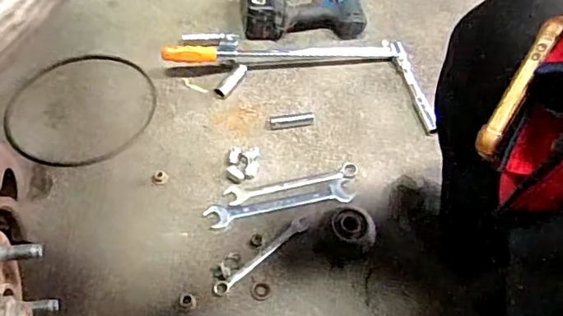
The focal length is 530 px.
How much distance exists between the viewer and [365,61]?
40.75 inches

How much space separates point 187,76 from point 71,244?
0.373 metres

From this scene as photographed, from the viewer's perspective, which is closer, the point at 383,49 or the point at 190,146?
the point at 190,146

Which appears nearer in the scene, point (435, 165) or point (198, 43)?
point (435, 165)

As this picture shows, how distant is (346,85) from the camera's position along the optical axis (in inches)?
39.55

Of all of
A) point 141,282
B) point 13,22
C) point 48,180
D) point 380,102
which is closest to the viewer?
point 13,22

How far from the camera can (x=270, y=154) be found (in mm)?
902

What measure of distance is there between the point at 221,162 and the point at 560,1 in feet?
1.817

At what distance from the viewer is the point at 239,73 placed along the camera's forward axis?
3.211ft

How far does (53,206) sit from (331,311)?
459 millimetres

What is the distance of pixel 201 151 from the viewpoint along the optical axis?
89.5 centimetres

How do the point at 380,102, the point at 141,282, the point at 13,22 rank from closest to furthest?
1. the point at 13,22
2. the point at 141,282
3. the point at 380,102

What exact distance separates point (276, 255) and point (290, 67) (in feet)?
1.298

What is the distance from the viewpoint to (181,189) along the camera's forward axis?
0.851m

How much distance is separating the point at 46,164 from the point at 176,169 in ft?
0.690

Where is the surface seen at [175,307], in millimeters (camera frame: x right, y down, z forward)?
(-149, 211, 741)

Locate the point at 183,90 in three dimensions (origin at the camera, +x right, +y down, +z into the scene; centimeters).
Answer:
(-18.0, -12.4, 97.1)

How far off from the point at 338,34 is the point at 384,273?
513 mm

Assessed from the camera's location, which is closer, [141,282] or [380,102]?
[141,282]

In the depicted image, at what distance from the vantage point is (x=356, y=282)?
78.4cm

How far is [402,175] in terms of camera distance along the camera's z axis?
865mm

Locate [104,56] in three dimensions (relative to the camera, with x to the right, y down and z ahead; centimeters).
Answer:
(-33.2, -19.1, 98.9)

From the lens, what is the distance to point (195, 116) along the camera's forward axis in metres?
0.938
